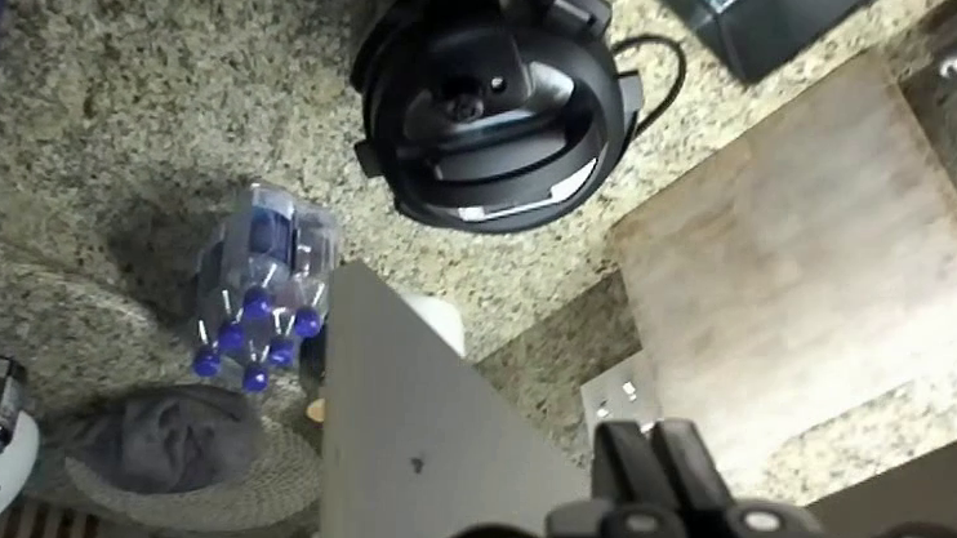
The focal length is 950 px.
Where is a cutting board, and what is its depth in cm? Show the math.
Position in the image: (814, 279)
Opposite edges: (648, 354), (951, 183)
Size in pixels = √((951 − 648)² + (354 − 183)²) = 348 px
Physical size ≈ 36.2 cm
Depth = focal length × physical size / size in pixels = 950 × 36.2 / 348 = 98.8 cm
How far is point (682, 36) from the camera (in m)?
1.02
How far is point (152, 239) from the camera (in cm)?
117.4
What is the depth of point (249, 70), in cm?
99.4
